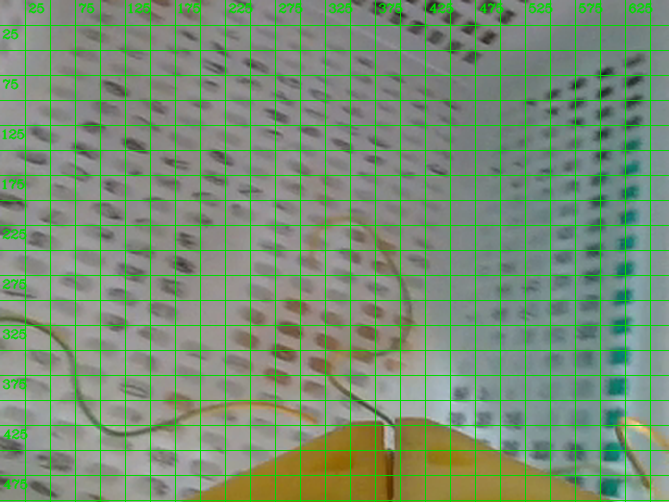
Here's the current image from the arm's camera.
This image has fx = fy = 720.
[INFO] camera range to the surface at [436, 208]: 0.327 m
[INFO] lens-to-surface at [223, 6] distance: 0.313 m
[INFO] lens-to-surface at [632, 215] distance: 0.253 m
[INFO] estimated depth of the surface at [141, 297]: 0.266 m
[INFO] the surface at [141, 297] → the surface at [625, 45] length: 0.215 m
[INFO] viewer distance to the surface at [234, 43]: 0.311 m
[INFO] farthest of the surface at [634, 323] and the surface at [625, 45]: The surface at [625, 45]
